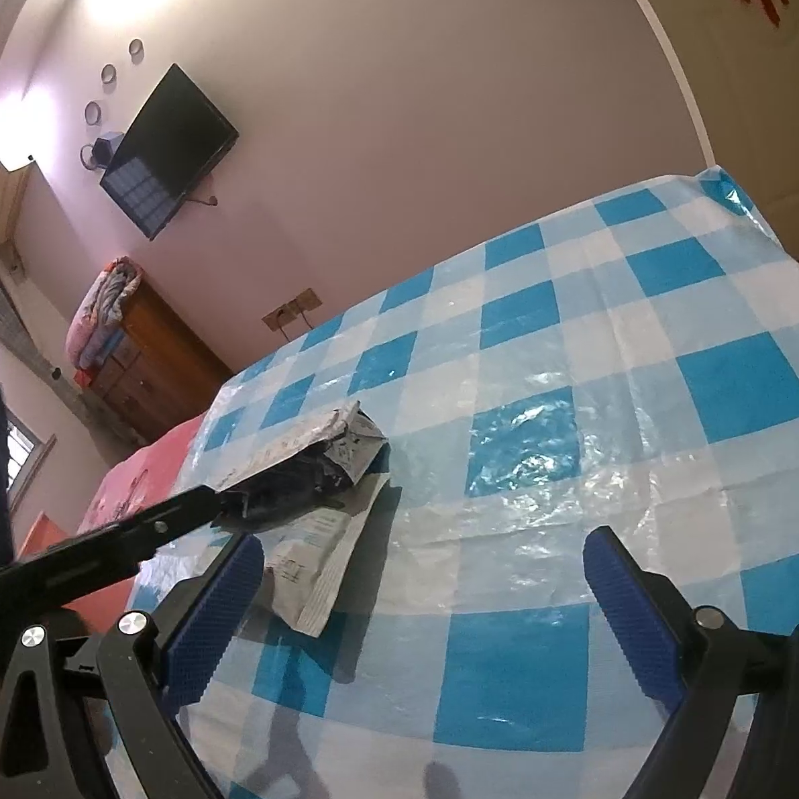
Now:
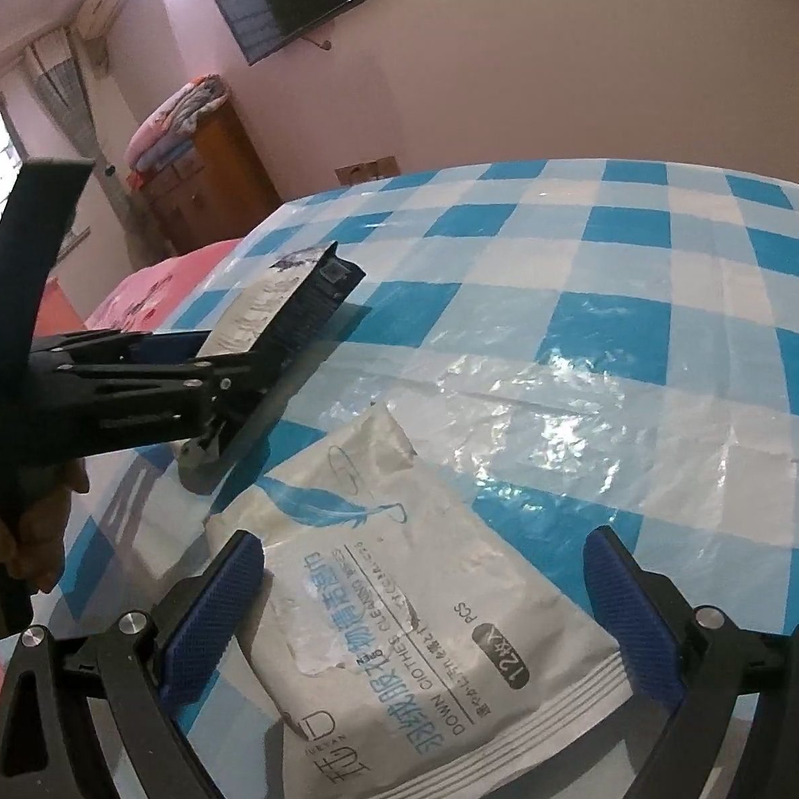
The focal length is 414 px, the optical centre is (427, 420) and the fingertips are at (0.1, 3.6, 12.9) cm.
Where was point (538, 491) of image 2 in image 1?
[499, 612]
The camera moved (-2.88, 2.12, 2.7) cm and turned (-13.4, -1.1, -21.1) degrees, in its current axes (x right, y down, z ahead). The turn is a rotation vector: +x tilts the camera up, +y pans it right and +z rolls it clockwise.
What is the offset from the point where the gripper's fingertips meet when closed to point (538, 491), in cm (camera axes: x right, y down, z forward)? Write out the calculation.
Match in image 1: (499, 612)
Lens distortion: significant, but it mostly cancels in the depth
With the camera's turn undone = (499, 612) rotated by (13.4, 1.1, 21.1) degrees = (449, 519)
Disparity in x = 449 − 538 = -89 px
Pixels from centre = 449 − 427 = 22 px
Depth = (focal length × move right − pixels from centre × move ahead) / disparity = (414 × (-2.88) − 22 × 2.7) / (-89) = (-1192.32 − 59.4) / (-89) = -1251.72 / (-89) = 14.1 cm
Right of the camera ≈ 3.9 cm
Down from the camera ≈ 2.5 cm
From the fingertips = (right, down, depth) − fingertips = (3.9, 2.5, 14.1) − (0.1, 3.6, 12.9) = (3.8, -1.1, 1.2) cm
Would closing now pinch that exact spot? maybe
